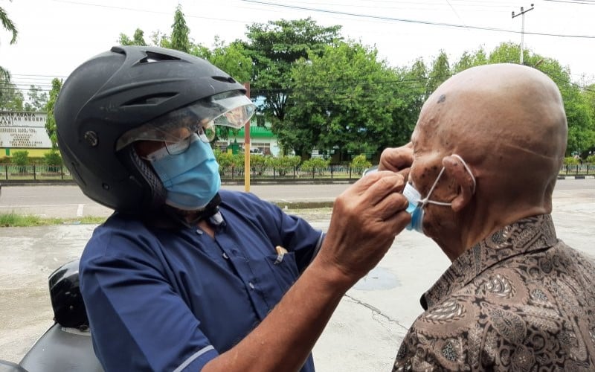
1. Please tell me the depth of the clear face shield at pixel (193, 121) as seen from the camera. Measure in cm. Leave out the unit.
97.0
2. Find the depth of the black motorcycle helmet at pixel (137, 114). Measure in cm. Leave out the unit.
93.4
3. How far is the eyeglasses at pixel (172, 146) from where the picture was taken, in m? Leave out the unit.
0.989
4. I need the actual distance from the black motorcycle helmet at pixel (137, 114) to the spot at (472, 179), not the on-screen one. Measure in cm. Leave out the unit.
50.7
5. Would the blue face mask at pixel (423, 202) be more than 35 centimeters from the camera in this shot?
yep
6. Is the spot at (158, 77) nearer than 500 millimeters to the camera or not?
nope
